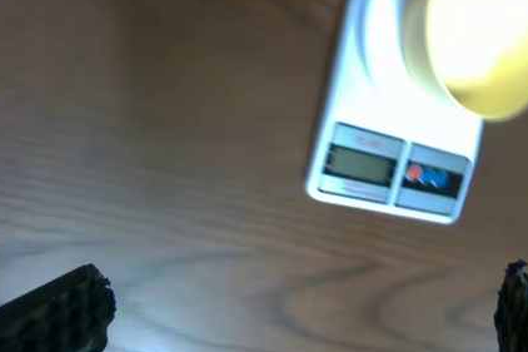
L/R of the pale yellow bowl at 478,43 w.r.t. gripper: right
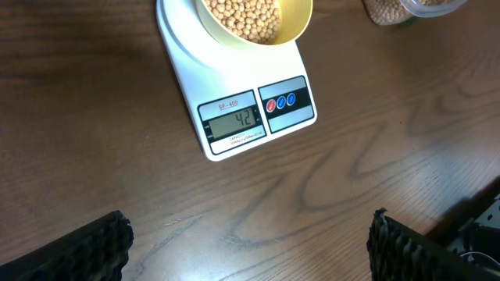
L/R of the display at 238,120 w.r.t. gripper: left
